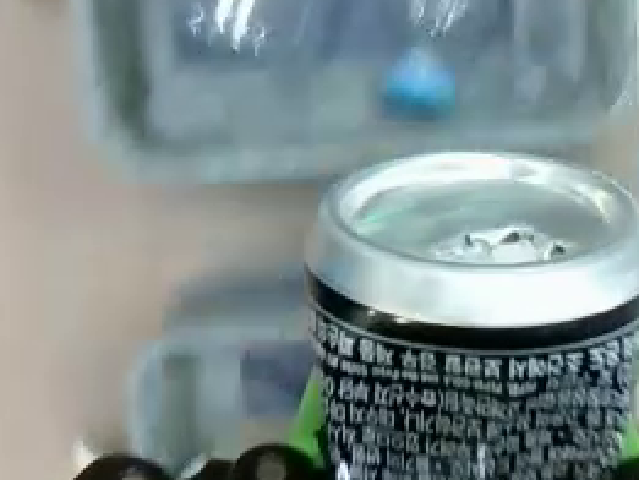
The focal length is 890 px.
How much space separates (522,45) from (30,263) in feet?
0.884

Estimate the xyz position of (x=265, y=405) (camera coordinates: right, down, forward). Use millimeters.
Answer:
(-28, 84, 446)

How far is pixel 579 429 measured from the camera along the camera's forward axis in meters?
0.105

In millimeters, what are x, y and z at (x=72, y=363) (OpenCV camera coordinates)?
(-130, 66, 452)

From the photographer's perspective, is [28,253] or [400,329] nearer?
[400,329]

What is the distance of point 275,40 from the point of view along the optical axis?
0.399 m

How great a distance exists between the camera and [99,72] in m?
0.329

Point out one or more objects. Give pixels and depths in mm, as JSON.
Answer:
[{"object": "cylindrical dark printed metal can", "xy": [476, 393], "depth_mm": 103}]

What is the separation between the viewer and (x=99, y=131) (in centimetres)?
33.1

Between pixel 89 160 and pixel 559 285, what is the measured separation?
366 mm

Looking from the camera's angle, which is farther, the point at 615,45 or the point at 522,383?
the point at 615,45

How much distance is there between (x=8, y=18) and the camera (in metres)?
0.423

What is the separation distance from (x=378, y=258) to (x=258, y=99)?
0.302m

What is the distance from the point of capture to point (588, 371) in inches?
4.03

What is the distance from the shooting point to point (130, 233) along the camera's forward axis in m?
0.440

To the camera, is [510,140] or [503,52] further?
[503,52]

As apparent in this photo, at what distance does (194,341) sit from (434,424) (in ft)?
0.824

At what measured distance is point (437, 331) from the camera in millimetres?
100
